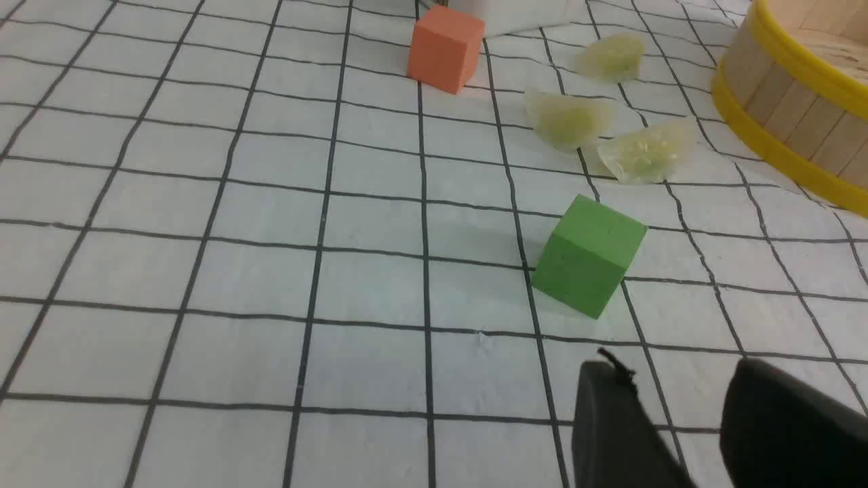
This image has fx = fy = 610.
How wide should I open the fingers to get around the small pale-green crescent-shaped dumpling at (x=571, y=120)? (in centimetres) Probably around 4.9 cm.
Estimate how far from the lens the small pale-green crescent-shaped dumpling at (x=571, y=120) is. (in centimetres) Around 36.3 cm.
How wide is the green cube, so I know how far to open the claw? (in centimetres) That'd be about 3.4 cm.
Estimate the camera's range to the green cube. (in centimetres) I'd estimate 25.8 cm.
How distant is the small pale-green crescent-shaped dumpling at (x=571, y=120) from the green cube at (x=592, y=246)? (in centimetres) ~12.9 cm
